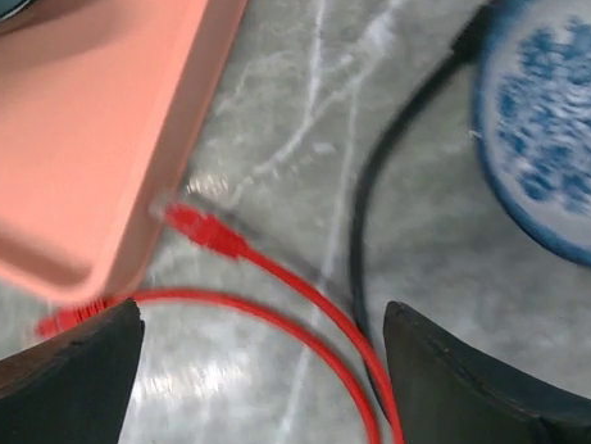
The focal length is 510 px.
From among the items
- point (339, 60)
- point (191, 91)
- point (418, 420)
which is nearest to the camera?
point (418, 420)

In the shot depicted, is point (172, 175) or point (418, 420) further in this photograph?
point (172, 175)

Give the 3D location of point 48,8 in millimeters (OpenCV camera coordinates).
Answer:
(-107, -92, 219)

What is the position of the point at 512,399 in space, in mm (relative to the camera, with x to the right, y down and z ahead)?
(34, 28, 78)

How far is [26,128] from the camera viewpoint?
223 millimetres

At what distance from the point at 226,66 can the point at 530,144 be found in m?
0.138

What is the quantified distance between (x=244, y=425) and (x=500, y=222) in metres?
0.156

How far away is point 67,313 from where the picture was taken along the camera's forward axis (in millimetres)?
231

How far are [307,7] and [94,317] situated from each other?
171 mm

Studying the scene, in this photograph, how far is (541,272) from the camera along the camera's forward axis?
9.24 inches

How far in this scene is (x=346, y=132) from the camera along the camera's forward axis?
23.4 centimetres

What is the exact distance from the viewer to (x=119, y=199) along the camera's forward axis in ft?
0.660

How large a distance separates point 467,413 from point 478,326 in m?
0.164

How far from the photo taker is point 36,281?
0.204m

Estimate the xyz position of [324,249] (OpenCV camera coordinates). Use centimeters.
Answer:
(1.4, 1.3, 23.7)

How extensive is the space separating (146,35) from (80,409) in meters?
0.168

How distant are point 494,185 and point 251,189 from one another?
0.352 feet

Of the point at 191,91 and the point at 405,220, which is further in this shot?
the point at 405,220

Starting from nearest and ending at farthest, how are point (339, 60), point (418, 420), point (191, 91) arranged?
1. point (418, 420)
2. point (191, 91)
3. point (339, 60)

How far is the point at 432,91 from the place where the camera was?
232mm

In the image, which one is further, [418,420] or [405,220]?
[405,220]

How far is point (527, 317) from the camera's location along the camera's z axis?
0.236m

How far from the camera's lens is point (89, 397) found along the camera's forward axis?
106 millimetres
